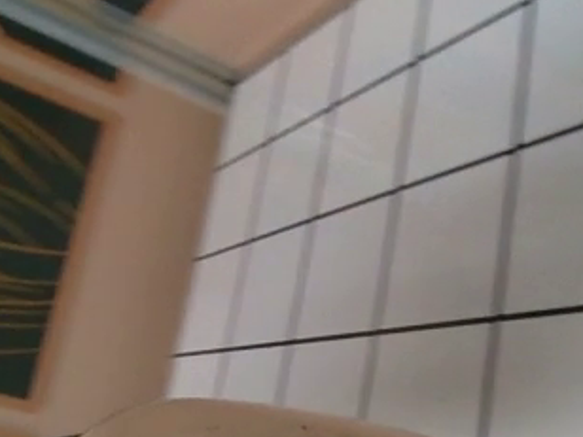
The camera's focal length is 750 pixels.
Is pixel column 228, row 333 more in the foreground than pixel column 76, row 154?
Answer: yes
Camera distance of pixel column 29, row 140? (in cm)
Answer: 77.2 centimeters or so.
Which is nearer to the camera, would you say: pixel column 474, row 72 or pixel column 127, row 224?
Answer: The closer one is pixel column 474, row 72.
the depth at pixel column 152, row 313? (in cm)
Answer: Pixel column 152, row 313 sits about 79.5 centimeters away.
